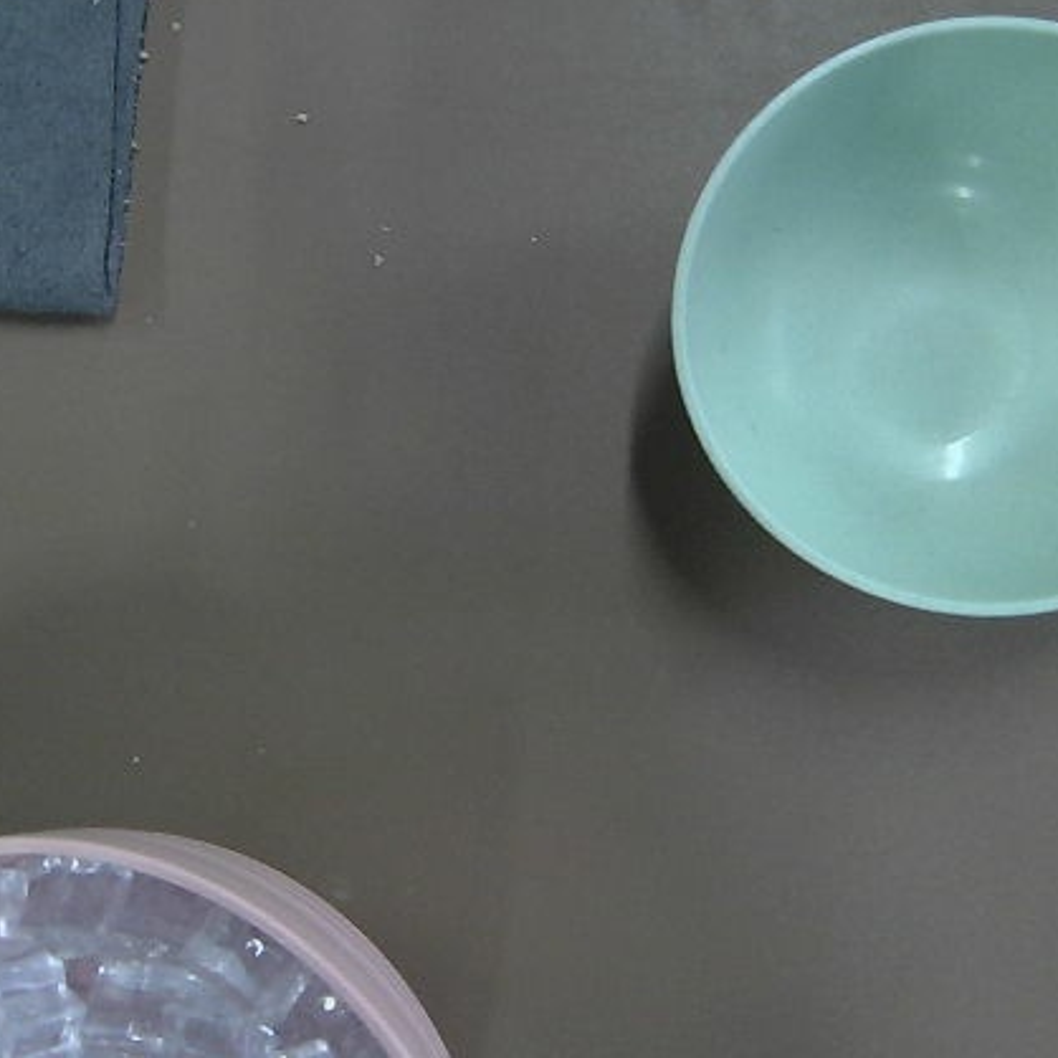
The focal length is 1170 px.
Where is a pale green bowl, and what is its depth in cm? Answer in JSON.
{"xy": [960, 272], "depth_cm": 31.2}
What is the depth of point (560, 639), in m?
0.332
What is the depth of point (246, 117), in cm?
35.7
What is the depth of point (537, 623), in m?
0.333
